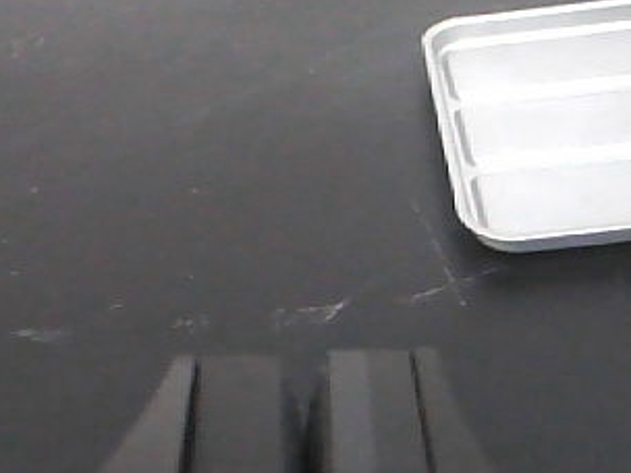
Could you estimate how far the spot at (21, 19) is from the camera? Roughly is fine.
about 523 millimetres
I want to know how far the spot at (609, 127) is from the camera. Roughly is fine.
about 384 millimetres
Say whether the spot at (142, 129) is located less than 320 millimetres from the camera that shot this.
no
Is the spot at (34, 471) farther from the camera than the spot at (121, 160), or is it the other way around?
the spot at (121, 160)
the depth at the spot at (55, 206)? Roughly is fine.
about 394 millimetres
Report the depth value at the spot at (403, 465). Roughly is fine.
about 94 millimetres
